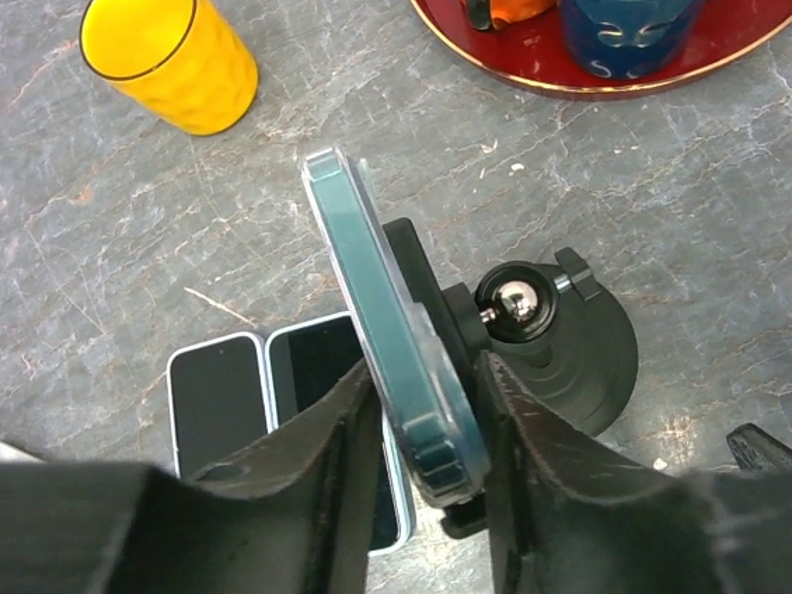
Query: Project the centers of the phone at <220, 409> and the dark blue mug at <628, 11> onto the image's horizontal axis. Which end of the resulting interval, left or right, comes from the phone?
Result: Left
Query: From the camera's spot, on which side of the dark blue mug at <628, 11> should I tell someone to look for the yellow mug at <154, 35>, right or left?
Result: Left
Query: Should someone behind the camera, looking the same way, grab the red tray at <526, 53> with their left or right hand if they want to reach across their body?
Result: Left
